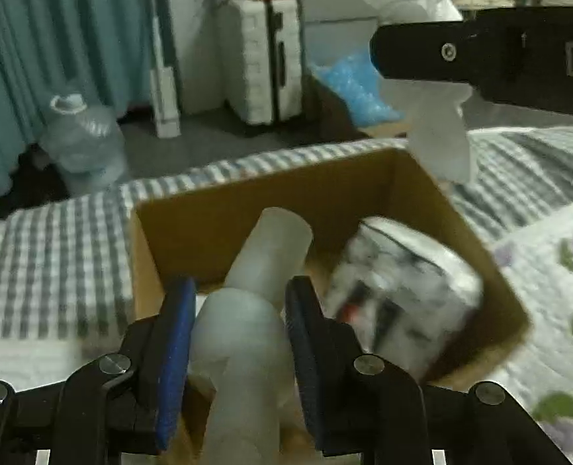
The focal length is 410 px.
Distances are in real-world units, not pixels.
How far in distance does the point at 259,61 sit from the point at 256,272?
5.142ft

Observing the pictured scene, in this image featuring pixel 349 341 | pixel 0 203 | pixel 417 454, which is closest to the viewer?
pixel 417 454

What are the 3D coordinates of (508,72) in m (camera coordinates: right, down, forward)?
(0.086, -0.056, 0.128)

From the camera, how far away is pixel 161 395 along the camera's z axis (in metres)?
0.073

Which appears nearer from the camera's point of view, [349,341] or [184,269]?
[349,341]

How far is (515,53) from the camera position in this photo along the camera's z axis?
0.398ft

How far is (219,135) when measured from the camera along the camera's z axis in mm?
1785

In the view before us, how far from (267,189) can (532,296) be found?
9.96 inches

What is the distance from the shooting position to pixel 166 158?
1.647 meters

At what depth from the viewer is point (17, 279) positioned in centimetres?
32.2

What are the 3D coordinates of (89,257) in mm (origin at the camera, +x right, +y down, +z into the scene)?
(-184, 27, 351)

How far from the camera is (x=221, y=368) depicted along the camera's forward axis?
10.1 cm

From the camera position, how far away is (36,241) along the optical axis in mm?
362

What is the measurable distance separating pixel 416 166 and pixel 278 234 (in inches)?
7.50

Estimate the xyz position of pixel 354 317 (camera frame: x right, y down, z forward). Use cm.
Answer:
(4.2, 5.1, 23.9)

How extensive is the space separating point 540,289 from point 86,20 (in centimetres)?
190.2

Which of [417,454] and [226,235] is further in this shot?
[226,235]

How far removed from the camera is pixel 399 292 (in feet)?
0.722

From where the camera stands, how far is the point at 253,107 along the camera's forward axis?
166.6 cm

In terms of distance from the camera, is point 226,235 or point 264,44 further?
point 264,44

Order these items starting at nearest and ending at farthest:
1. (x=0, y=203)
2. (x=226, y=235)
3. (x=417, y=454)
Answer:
(x=417, y=454), (x=226, y=235), (x=0, y=203)

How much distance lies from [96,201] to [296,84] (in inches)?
54.86

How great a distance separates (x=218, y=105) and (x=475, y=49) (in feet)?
6.533
